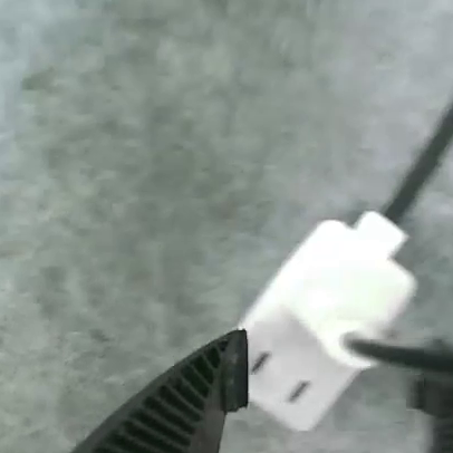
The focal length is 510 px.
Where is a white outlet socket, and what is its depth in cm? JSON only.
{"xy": [331, 296], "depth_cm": 14.1}
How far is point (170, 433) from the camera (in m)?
0.095
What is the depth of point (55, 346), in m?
0.159
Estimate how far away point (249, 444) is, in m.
0.159
